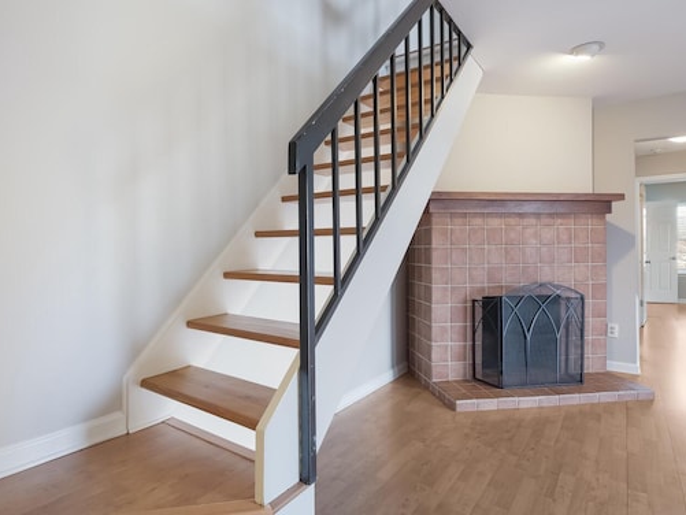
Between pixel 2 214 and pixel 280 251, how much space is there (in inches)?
50.4

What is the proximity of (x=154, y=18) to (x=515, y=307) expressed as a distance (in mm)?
2777

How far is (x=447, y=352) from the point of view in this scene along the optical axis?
3.21 m

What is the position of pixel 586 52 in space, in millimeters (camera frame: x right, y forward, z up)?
(1501, 2717, 1265)

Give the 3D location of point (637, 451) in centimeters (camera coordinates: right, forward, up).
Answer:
(150, 226, -99)

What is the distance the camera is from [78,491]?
52.2 inches

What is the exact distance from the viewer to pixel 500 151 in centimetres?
361

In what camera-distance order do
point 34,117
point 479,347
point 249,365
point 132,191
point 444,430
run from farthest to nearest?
point 479,347 > point 444,430 > point 249,365 > point 132,191 > point 34,117

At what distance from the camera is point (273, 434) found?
1182mm

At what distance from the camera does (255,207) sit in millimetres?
2308

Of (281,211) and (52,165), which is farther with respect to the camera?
(281,211)

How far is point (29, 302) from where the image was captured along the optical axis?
4.74 feet

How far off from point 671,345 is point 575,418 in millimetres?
2786

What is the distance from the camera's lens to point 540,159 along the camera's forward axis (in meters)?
3.64

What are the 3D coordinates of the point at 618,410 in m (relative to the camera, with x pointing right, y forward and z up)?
(1.77, 2.84, -0.98)

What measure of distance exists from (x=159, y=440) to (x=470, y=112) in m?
3.25

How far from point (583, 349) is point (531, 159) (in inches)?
61.5

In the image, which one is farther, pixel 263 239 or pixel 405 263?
pixel 405 263

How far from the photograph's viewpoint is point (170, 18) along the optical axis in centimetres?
182

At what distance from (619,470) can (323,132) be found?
2071 millimetres

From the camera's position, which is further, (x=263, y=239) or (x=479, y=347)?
(x=479, y=347)

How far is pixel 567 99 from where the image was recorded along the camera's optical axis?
12.0ft

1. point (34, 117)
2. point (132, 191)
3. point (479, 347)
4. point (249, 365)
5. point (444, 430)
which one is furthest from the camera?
point (479, 347)
